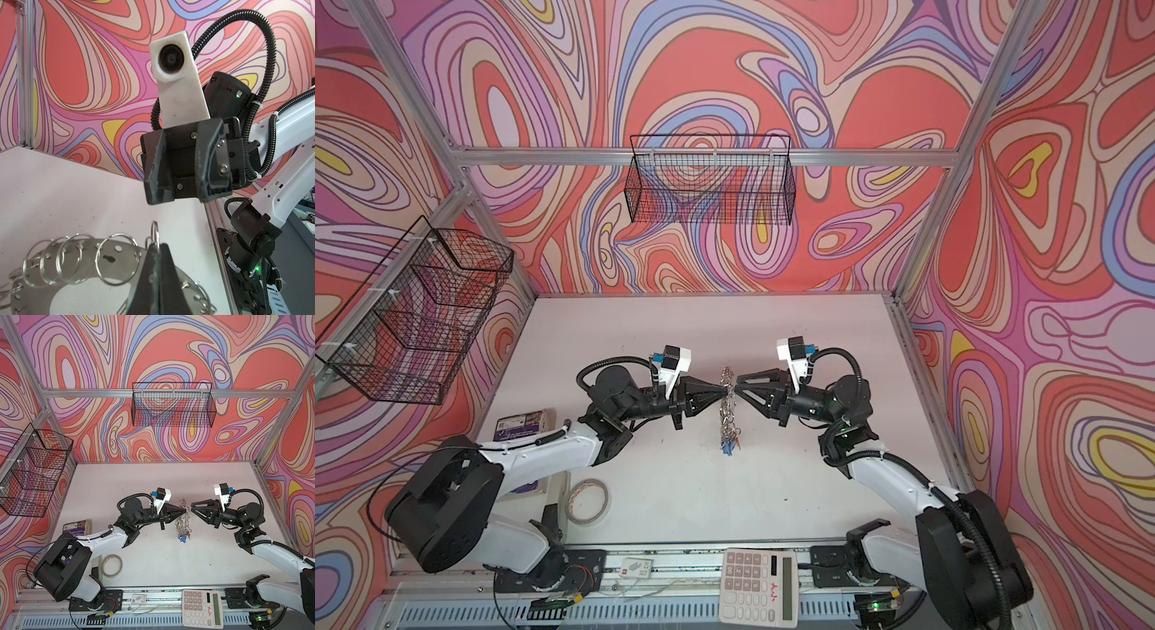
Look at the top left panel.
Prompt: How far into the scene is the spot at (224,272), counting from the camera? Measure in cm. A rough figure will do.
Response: About 41 centimetres

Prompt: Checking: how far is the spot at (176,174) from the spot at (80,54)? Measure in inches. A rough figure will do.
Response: About 24 inches

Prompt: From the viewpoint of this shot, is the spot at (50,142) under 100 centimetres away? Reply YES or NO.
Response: YES

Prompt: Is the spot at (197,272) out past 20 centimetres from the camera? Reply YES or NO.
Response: YES

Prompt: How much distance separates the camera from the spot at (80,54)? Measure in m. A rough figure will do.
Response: About 0.59 metres

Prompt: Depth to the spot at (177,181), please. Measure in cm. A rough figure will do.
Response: About 18 centimetres

